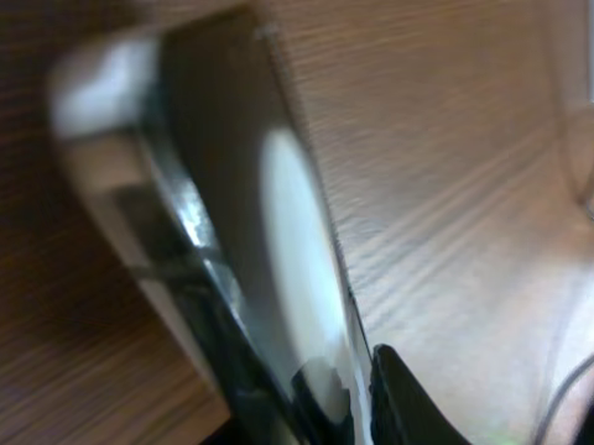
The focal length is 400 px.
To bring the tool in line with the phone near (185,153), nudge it left.
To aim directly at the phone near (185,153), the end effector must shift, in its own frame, up.
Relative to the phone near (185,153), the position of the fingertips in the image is lower.
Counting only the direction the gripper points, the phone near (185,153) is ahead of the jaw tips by 1.4 cm.
